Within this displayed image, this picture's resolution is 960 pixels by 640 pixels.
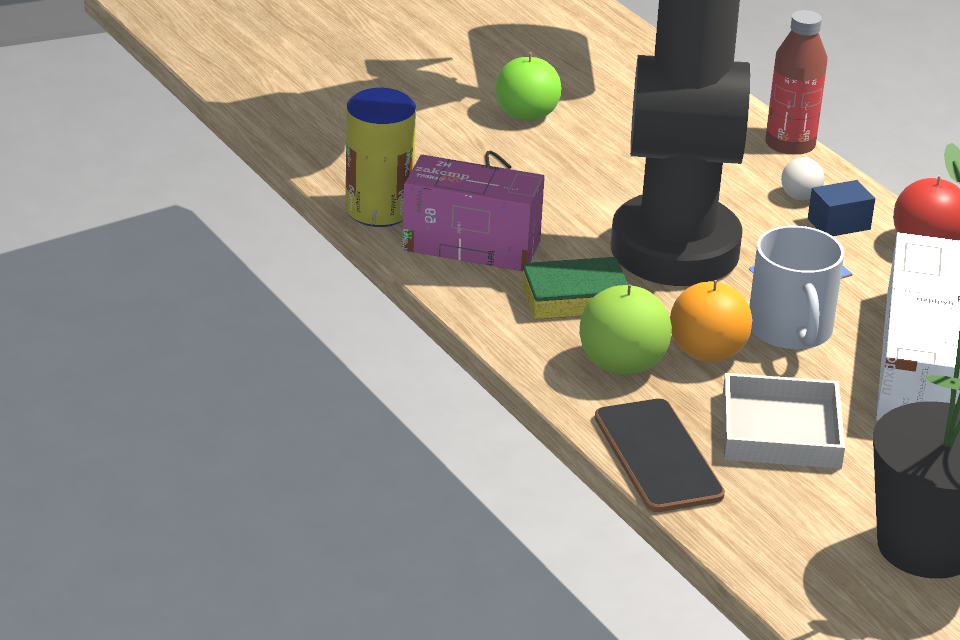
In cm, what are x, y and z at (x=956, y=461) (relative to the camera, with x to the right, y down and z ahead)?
(37.5, 11.1, 192.5)

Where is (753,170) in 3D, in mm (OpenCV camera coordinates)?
(279, -152, 2493)

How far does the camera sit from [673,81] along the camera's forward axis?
7.305 feet

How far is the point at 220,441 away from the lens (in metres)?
3.085

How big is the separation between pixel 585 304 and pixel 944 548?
0.455m

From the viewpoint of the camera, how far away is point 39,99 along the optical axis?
3.788 metres

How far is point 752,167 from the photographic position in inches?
98.33

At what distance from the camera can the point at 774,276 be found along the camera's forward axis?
219.6 centimetres

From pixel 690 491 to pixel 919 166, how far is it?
5.924 feet

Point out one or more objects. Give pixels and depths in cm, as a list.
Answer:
- sponge (568, 284): 225.5 cm
- can (378, 155): 232.3 cm

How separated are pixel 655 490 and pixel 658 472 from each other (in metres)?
0.025

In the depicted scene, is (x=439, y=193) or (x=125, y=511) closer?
(x=439, y=193)

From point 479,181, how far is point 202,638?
75.2cm

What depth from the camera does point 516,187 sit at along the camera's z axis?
7.547 ft

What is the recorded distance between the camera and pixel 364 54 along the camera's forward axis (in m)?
2.664

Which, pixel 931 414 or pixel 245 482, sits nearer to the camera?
pixel 931 414

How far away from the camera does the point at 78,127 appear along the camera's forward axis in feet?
12.210

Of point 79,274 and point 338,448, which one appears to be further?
point 79,274
